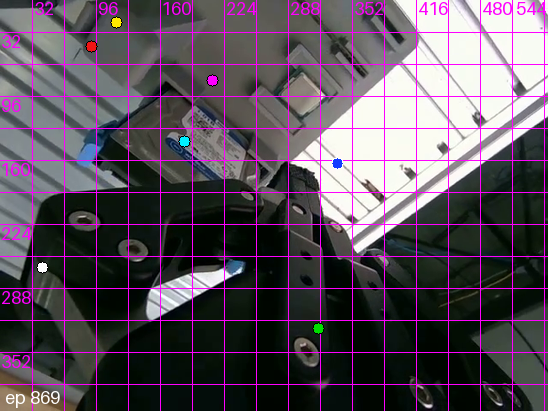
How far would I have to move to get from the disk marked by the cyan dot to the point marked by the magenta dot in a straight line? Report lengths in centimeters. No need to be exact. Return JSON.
{"answer_cm": 10}

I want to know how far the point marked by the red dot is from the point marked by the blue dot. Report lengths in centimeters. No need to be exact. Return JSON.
{"answer_cm": 25}

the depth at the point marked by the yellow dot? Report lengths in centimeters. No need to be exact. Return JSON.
{"answer_cm": 16}

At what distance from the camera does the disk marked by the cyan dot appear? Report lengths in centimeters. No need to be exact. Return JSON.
{"answer_cm": 24}

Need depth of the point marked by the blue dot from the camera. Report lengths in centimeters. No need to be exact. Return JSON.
{"answer_cm": 35}

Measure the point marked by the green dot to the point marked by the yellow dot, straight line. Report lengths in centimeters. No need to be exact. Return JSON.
{"answer_cm": 17}

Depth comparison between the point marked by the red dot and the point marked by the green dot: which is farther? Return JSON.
{"answer": "point marked by the red dot"}

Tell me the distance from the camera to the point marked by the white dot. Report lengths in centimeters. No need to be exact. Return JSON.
{"answer_cm": 7}

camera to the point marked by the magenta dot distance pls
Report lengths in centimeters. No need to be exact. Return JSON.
{"answer_cm": 31}

